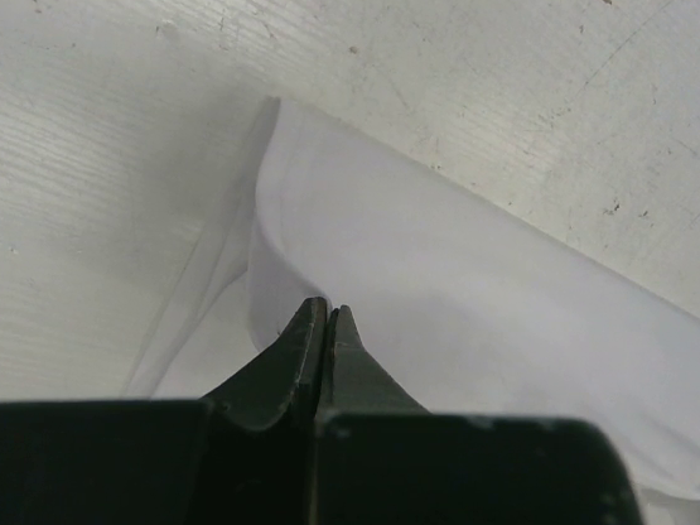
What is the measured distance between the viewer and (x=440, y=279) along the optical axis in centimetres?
26.2

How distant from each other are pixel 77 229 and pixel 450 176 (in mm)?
166

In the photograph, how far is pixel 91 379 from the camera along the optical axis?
223mm

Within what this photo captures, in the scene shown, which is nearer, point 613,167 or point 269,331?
point 269,331

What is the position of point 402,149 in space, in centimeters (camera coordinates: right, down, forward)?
(2.4, -5.2, 22.6)

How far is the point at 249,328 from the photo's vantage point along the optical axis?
0.778 feet

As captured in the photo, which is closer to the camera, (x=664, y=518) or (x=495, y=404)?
(x=495, y=404)

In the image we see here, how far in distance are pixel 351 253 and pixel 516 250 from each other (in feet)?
0.31

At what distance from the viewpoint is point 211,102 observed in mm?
192

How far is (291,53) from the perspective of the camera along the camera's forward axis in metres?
0.20

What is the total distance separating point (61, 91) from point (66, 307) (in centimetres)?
8.8

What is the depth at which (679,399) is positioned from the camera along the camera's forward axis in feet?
1.25

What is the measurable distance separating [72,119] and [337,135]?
0.10 metres

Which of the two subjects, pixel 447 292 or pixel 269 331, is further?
pixel 447 292

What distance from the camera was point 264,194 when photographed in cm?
21.4

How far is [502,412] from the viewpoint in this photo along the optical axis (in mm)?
317

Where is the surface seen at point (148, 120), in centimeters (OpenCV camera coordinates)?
(-7.7, -5.4, 18.8)

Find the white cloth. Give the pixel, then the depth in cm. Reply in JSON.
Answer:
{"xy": [473, 300], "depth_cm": 27.5}
